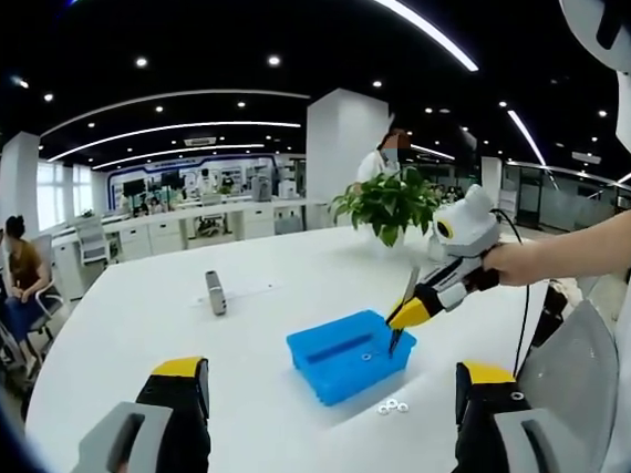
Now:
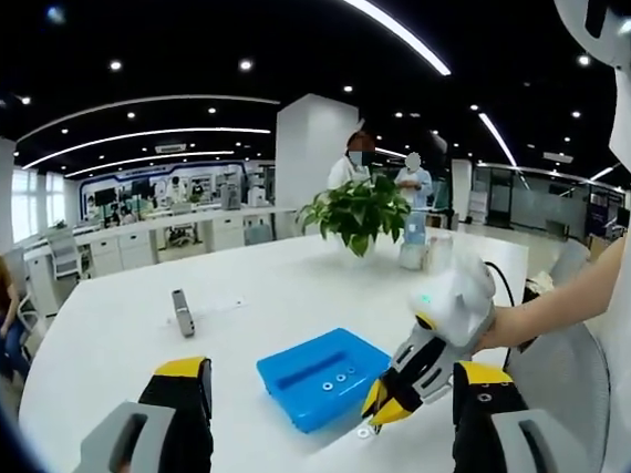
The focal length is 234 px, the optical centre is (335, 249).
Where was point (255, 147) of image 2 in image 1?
[285, 141]
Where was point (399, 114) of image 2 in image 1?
[428, 110]
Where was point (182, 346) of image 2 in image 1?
[212, 324]
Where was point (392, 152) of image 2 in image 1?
[422, 147]
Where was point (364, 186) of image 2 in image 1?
[395, 179]
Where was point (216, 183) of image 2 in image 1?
[246, 175]
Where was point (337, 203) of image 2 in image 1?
[368, 194]
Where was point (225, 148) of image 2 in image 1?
[255, 142]
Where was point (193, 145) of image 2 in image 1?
[222, 138]
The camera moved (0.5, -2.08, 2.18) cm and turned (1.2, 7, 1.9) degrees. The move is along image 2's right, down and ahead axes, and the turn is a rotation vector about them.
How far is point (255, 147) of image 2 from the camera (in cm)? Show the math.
In image 1: (285, 141)
Lens distortion: too large to triangulate
Depth by eye ≈ 495.7 cm
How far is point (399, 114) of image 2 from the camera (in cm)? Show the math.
In image 1: (428, 110)
Lens distortion: too large to triangulate
Depth by eye ≈ 355.8 cm
